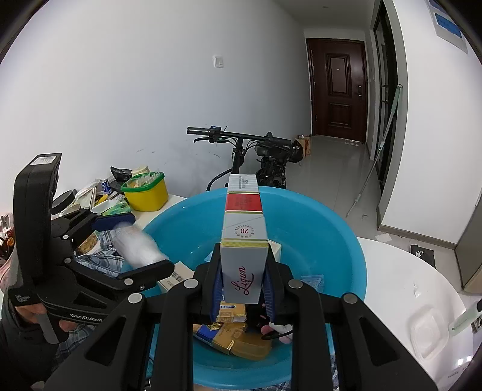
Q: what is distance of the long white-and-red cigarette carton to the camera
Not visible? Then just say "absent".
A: 8.8 centimetres
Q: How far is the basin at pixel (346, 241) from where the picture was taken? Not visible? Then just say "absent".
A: 22.6 centimetres
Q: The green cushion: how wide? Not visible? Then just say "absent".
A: absent
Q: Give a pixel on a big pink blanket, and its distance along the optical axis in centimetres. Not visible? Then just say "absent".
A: absent
